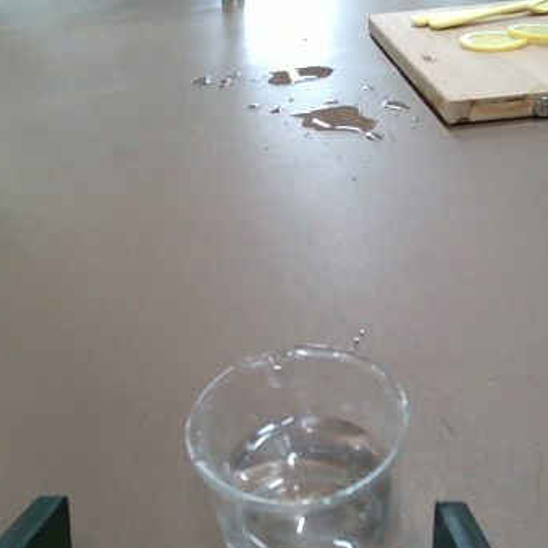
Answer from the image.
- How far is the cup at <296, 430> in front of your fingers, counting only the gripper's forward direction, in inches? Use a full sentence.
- Only counting the approach direction, the cup at <296, 430> is forward of the fingertip plane by 1.0 inches.
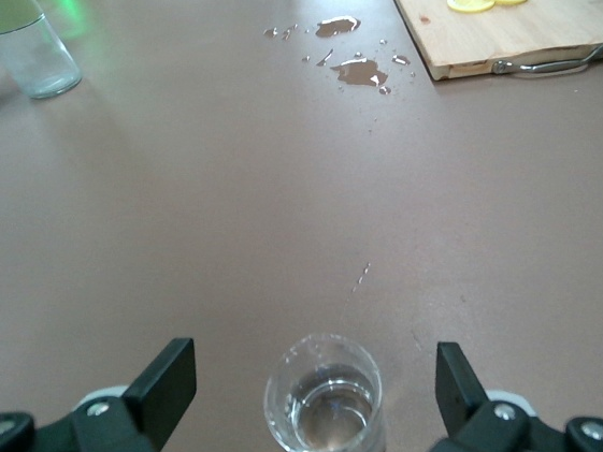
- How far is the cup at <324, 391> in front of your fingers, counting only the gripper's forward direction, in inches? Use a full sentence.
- Only counting the approach direction, the cup at <324, 391> is forward of the fingertip plane by 2.1 inches.
